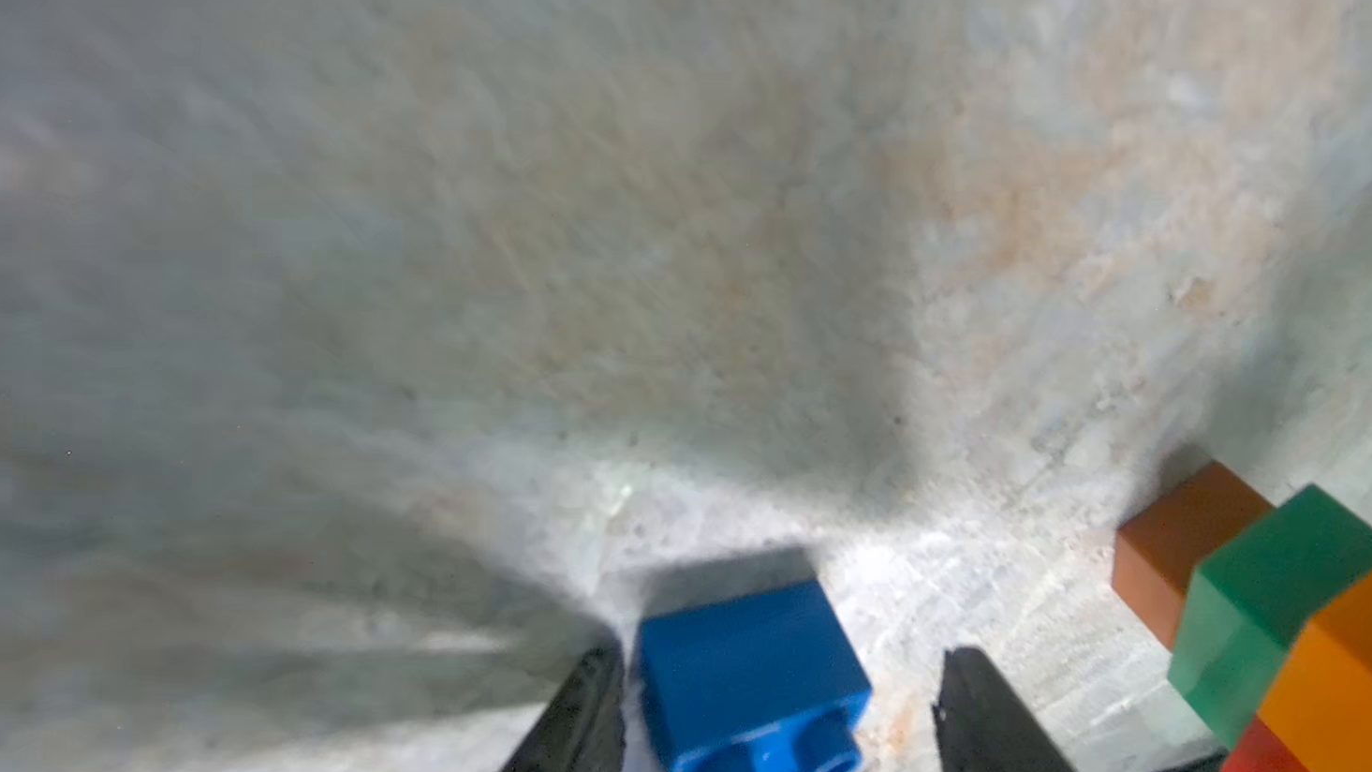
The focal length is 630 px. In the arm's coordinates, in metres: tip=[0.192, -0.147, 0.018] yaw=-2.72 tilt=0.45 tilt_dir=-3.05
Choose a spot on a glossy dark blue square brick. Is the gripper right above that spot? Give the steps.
Glossy dark blue square brick: at (746, 674)
Where the gripper would land: (779, 671)
Error right in the image ≈ -0.006 m
Error up in the image ≈ 0.005 m
Image right, in the arm's axes = (cos(yaw), sin(yaw)) = (cos(-2.72), sin(-2.72)) = (-0.912, -0.409)
Image up, in the arm's axes = (-sin(yaw), cos(yaw)) = (0.409, -0.912)
Move = error right × image right + error up × image up = -0.006 × (-0.912, -0.409) + 0.005 × (0.409, -0.912) = (0.008, -0.002) m
New position = tip + move = (0.192, -0.147) + (0.008, -0.002) = (0.200, -0.149) m
Length of the move = √(0.008² + (-0.002)²) = 0.008 m
Lined up (within 0.02 m)? 0.008 < 0.02, so yes
